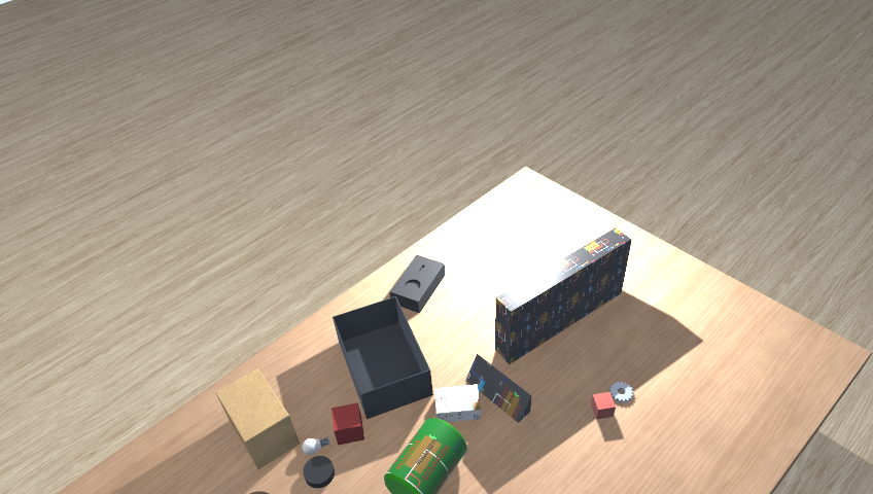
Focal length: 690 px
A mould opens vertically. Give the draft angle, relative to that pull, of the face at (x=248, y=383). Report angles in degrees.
Approximately 90 deg
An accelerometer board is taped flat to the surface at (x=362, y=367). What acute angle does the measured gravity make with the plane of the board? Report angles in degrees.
Approximately 90 deg
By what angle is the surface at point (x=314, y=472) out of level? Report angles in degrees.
Approximately 0 deg
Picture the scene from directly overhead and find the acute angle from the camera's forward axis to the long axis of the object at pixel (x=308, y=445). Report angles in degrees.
Approximately 74 deg
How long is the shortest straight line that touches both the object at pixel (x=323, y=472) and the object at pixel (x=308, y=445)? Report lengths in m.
Approximately 0.008 m
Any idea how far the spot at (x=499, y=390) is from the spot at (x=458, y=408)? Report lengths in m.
Approximately 0.074 m
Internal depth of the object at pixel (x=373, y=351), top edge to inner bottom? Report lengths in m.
Approximately 0.067 m
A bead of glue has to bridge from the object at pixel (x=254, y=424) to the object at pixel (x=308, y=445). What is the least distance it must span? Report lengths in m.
Approximately 0.011 m
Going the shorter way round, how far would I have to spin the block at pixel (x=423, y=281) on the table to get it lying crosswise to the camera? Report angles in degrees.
Approximately 63 deg
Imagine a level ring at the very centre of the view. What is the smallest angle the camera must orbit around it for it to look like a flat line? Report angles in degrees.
Approximately 44 deg
